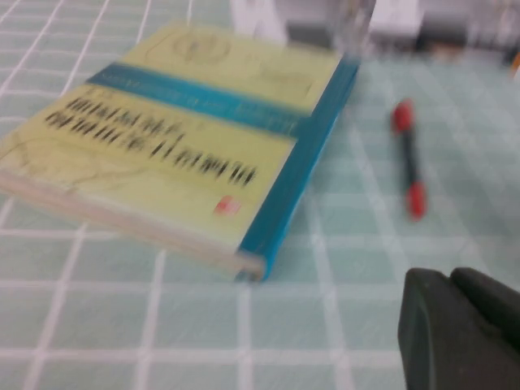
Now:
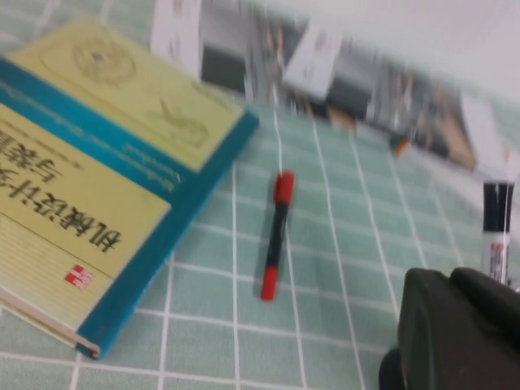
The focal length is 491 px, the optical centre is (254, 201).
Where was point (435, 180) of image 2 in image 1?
out of view
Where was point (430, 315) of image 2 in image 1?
on the gripper
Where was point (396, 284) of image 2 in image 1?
out of view
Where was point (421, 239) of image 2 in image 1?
out of view
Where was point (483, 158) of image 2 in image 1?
out of view
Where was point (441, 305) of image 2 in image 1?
on the gripper
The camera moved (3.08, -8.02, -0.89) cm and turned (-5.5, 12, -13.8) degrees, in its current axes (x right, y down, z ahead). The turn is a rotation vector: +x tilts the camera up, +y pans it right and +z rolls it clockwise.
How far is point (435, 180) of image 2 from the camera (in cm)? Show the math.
Match in image 1: out of view, so can't triangulate
Depth ≈ 54.5 cm
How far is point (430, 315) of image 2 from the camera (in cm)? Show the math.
Match in image 1: it moves with the camera, so can't triangulate
Depth ≈ 9.3 cm
